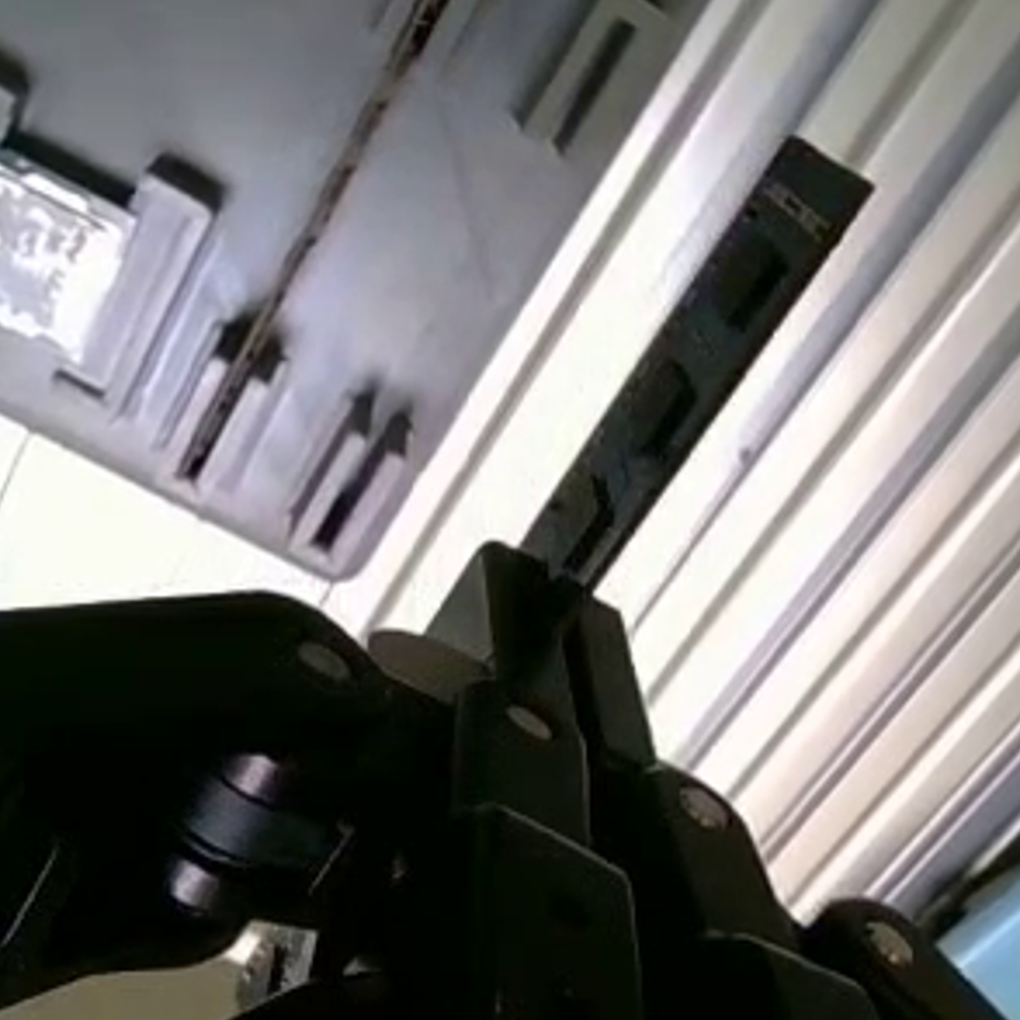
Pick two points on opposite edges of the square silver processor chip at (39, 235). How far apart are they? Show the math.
Actual span ≈ 3.6 cm
Edge pixels: (0, 323), (65, 181)
Apparent span = √((65 - 0)² + (323 - 181)²) = 156 px
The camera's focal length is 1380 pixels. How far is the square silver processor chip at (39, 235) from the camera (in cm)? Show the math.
Distance from the camera = focal length · actual span / apparent span = 1380 · 3.6 / 156 = 31.8 cm
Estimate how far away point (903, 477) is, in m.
0.35
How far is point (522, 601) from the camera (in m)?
0.14
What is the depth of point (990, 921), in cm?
38.7
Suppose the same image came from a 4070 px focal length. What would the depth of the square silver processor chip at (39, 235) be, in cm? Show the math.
Distance from the camera = focal length · actual span / apparent span = 4070 · 3.6 / 156 = 93.9 cm
